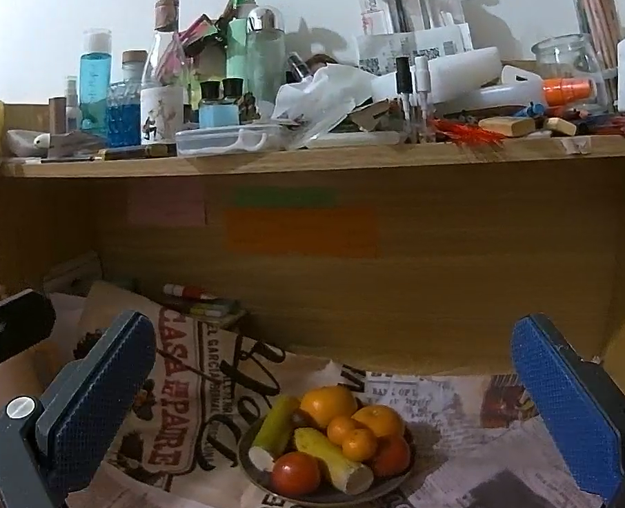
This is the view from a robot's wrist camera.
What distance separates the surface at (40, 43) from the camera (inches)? That's 25.2 inches.
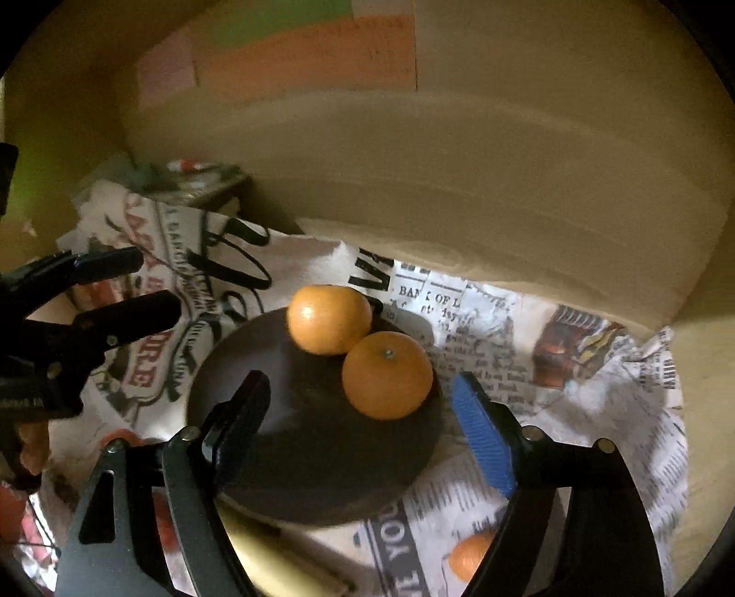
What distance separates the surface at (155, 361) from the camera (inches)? That's 9.4 inches.
